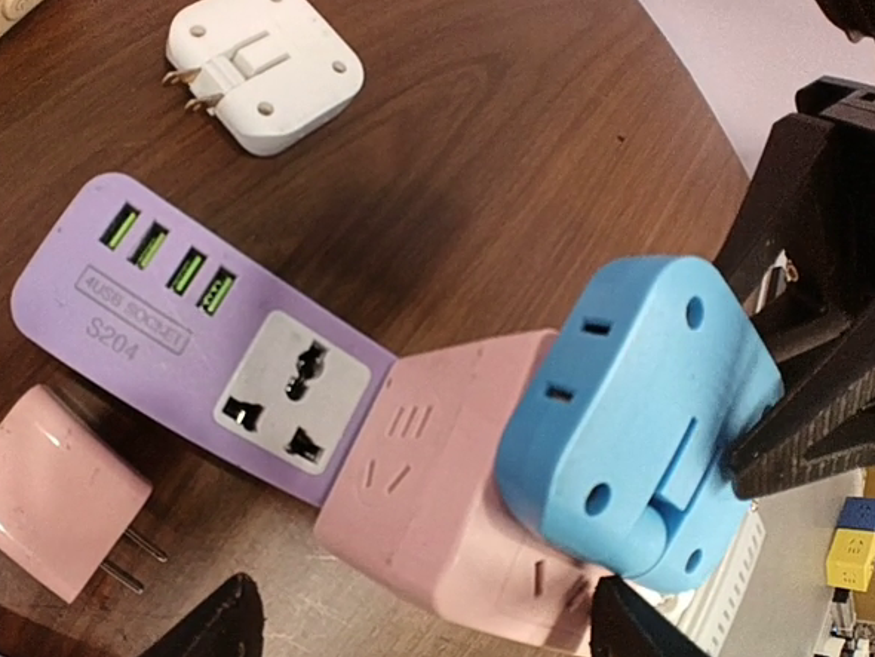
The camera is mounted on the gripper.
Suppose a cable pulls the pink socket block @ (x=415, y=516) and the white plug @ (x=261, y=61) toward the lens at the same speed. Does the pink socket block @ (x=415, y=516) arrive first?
yes
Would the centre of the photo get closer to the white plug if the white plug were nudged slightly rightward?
yes
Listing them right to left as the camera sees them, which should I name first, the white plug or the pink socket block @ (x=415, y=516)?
the pink socket block
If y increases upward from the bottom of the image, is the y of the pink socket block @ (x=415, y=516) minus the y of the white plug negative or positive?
negative
